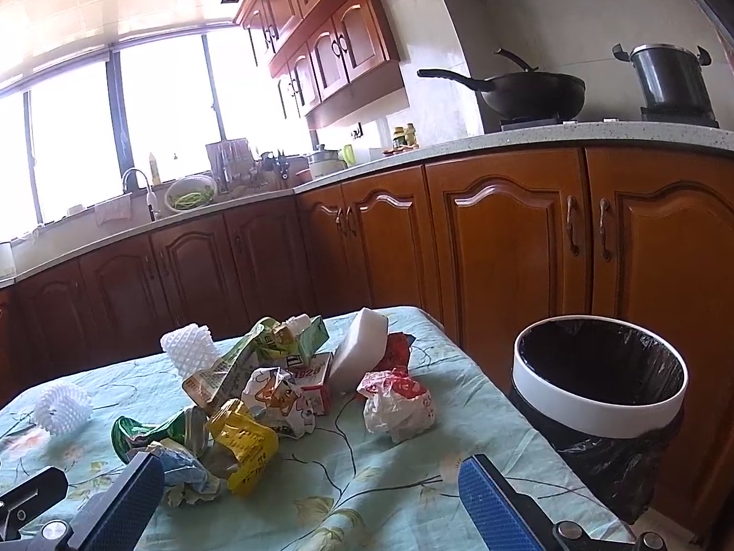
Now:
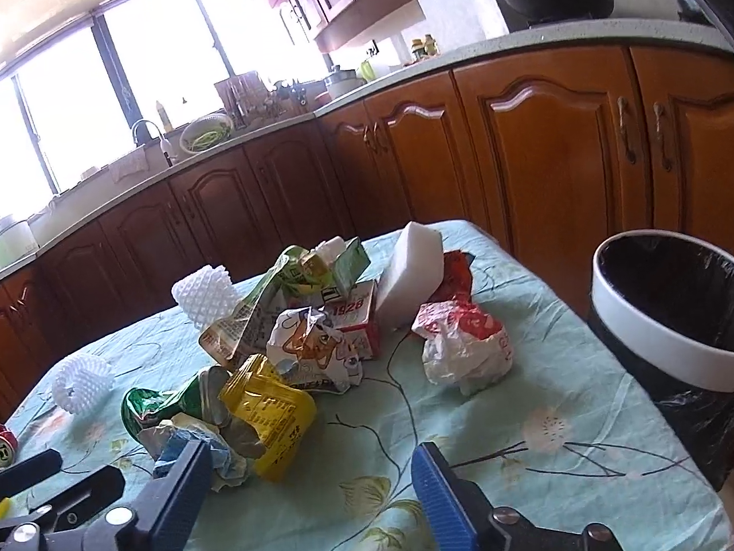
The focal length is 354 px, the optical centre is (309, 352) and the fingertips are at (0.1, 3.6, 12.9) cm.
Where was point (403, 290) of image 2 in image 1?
[352, 362]
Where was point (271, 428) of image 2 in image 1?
[245, 451]
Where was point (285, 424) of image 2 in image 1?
[255, 450]
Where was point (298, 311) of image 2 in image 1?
[269, 369]
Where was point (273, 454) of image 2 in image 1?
[244, 473]
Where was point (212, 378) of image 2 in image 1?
[194, 415]
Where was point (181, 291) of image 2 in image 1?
[170, 342]
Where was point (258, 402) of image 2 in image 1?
[235, 433]
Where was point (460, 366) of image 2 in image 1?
[391, 418]
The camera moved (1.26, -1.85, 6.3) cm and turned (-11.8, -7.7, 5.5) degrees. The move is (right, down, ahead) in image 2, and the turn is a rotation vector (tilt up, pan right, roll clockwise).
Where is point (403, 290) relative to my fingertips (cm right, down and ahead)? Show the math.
Same point in image 1: (352, 362)
Lens distortion: too large to triangulate
Estimated depth: about 23.9 cm
Right of the camera: about 6.6 cm
Down from the camera: about -4.4 cm
Offset = (right, down, depth) - fingertips = (6.6, -4.4, 23.9) - (0.1, 3.6, 12.9) = (6.5, -8.0, 11.0) cm
Is that point where the fingertips would close? no
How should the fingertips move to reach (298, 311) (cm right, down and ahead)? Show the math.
Same point in image 1: (269, 369)
Lens distortion: small
Without the rotation = (269, 369) rotated by (11.8, 7.7, -5.5) degrees = (315, 297)
Shift in x = 315 - 298 = 17 px
Pixels from centre = 315 - 309 = 6 px
Depth = (focal length * move right - pixels from centre * move ahead) / shift = (354 * 1.26 - 6 * 6.3) / 17 = (446.04 - 37.8) / 17 = 408.24 / 17 = 24.0 cm
Right of the camera = (x - centre x) * depth / focal length = (298 - 309) * 24.0 / 354 = -0.7 cm
Down from the camera = (y - centre y) * depth / focal length = (311 - 352) * 24.0 / 354 = -2.8 cm
Offset = (right, down, depth) - fingertips = (-0.7, -2.8, 24.0) - (0.1, 3.6, 12.9) = (-0.8, -6.4, 11.1) cm
Is that point where the fingertips would close? no
